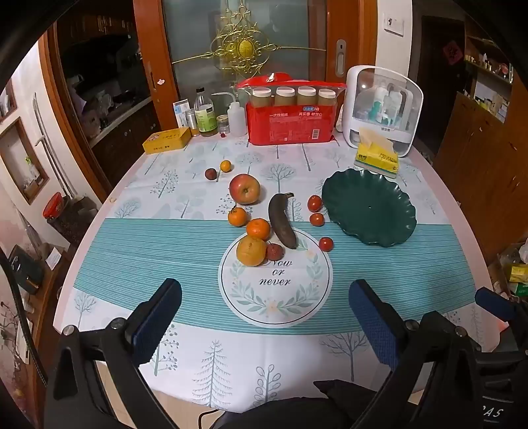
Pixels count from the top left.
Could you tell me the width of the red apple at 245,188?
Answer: 0.069 m
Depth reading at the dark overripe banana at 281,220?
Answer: 0.392 m
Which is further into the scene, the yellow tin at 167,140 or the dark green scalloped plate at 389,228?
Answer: the yellow tin
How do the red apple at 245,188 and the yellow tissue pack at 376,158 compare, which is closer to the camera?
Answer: the red apple
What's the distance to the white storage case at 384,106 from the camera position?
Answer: 0.511 m
